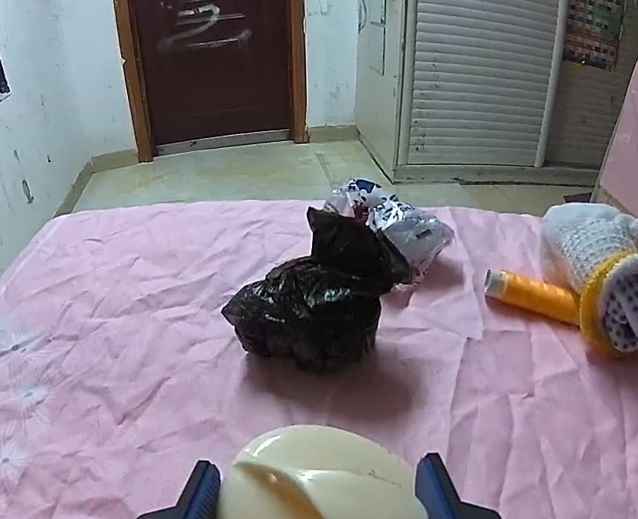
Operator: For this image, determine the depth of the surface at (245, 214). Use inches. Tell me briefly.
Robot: Looks like 11.4 inches.
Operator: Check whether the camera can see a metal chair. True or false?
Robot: False
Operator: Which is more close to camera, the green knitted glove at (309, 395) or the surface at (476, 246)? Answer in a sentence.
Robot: This photo doesn't show any green knitted glove.
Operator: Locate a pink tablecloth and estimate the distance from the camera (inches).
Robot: (83, 328), 8.1 inches
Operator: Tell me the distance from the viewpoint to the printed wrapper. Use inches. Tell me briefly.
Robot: Somewhere near 9.4 inches.
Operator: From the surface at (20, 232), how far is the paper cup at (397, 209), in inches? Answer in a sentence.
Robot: I don't see a paper cup.
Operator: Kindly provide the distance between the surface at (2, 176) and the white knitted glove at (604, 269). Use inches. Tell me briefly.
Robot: roughly 67.3 inches
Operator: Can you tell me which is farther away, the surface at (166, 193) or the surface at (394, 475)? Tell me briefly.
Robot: Farther: the surface at (166, 193)
